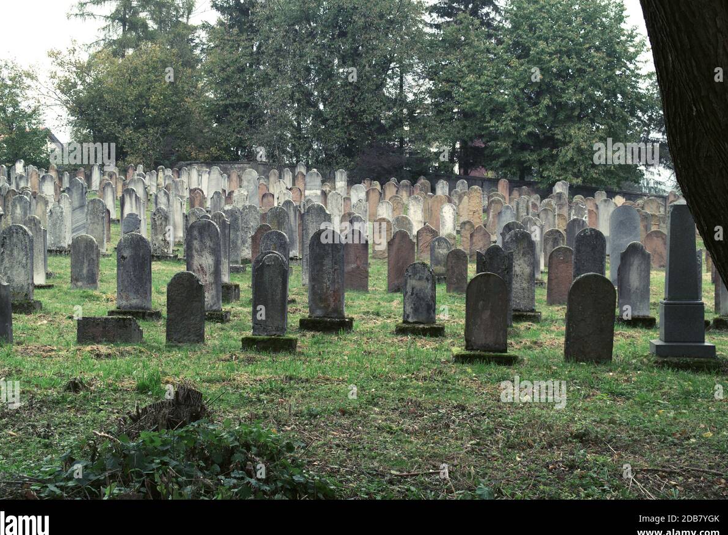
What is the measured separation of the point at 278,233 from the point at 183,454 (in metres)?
8.08

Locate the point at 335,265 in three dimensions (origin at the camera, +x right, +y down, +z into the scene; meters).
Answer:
(-0.39, -0.03, 10.75)

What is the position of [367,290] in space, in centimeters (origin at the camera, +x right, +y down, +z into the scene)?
(7, 43, 1479)

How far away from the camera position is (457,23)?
37.7m

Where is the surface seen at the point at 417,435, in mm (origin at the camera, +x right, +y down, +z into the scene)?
(425, 1334, 6296)

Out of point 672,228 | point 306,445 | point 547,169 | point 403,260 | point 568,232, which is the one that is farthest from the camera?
point 547,169

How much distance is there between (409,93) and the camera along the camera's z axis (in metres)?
37.1

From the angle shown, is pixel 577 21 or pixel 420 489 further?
pixel 577 21

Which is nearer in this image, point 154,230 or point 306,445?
point 306,445

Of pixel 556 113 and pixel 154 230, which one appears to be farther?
pixel 556 113

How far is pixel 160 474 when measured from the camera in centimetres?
442

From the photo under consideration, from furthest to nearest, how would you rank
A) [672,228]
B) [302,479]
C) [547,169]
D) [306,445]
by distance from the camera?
1. [547,169]
2. [672,228]
3. [306,445]
4. [302,479]

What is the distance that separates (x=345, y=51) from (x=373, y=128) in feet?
12.0

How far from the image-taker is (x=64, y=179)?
93.6 feet

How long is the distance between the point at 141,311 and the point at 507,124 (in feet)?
80.6

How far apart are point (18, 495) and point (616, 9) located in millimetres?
33613

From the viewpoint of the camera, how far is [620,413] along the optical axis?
712 cm

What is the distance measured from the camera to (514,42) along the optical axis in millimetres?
34153

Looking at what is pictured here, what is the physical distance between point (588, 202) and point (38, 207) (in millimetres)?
15557

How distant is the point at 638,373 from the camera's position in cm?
874

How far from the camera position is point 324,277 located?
10.8m

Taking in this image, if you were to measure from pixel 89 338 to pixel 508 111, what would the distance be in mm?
26314
